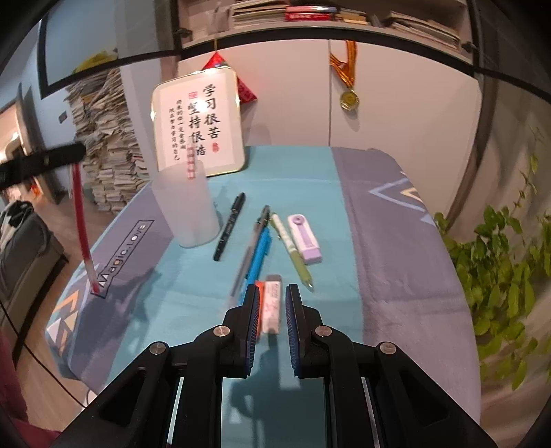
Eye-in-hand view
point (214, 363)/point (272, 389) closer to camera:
Point (214, 363)
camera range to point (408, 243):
24.8cm
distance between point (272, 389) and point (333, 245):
18.1cm
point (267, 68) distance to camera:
50.2cm
